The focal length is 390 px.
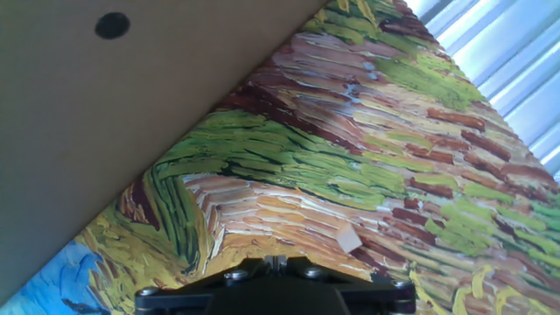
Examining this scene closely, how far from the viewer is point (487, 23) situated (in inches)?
14.89

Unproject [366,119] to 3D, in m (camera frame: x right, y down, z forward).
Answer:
(0.083, -0.034, 0.392)

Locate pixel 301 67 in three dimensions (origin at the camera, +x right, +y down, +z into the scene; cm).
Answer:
(1.8, -8.4, 38.5)

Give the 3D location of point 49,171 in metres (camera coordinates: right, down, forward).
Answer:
(-0.191, 0.015, 0.326)

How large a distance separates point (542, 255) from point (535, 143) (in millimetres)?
113

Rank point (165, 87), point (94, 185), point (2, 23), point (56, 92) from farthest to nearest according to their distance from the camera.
point (94, 185)
point (165, 87)
point (56, 92)
point (2, 23)

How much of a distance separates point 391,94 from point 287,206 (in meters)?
0.153

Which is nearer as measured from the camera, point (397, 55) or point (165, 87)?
point (165, 87)

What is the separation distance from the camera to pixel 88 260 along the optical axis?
0.418m

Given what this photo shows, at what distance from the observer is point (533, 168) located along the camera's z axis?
389mm

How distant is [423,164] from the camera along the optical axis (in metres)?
0.394

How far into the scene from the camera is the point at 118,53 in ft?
0.932

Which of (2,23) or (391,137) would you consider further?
(391,137)

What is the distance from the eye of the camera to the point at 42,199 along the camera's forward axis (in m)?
0.345

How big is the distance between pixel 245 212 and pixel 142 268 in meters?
0.125

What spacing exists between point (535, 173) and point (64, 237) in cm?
47.8

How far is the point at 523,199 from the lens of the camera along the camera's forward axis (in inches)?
15.45

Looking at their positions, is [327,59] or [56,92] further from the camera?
[327,59]

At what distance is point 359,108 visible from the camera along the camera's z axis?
39.1 centimetres

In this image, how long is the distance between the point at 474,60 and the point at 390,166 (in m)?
0.128

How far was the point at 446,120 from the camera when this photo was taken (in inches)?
15.30

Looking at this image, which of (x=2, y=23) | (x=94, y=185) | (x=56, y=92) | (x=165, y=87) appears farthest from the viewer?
(x=94, y=185)

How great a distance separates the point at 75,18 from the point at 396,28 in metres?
0.276
